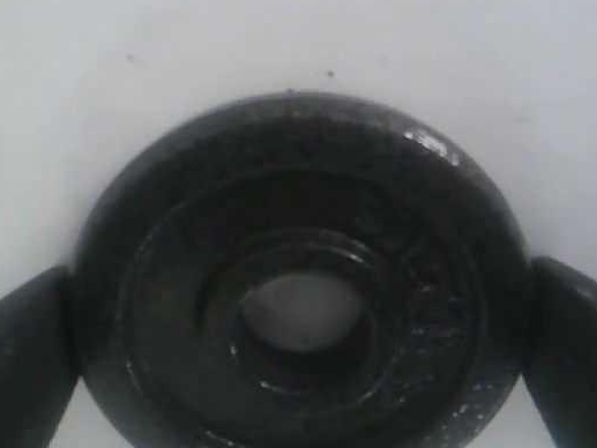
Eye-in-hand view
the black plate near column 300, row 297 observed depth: 10.9 centimetres
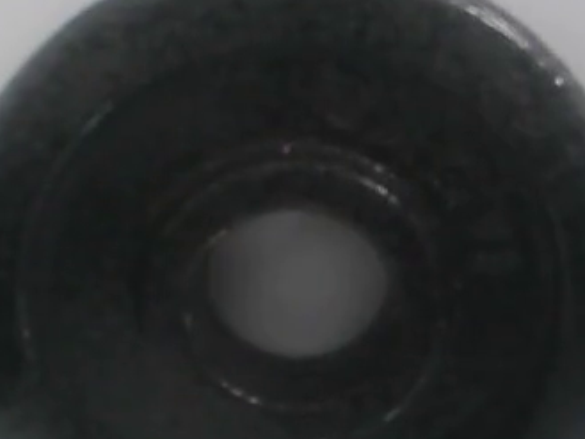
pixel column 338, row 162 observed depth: 11.3 centimetres
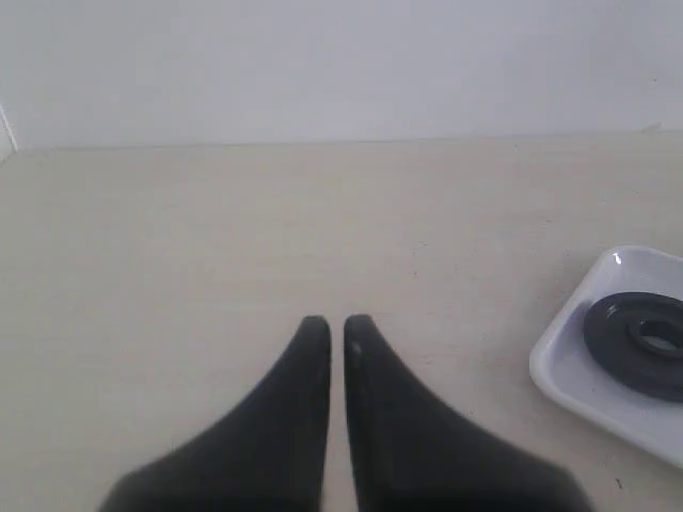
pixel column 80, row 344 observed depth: 38.0 centimetres
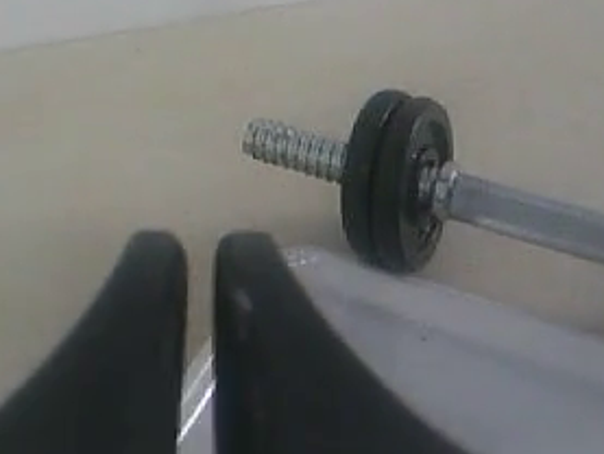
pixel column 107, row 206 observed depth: 62.6 centimetres
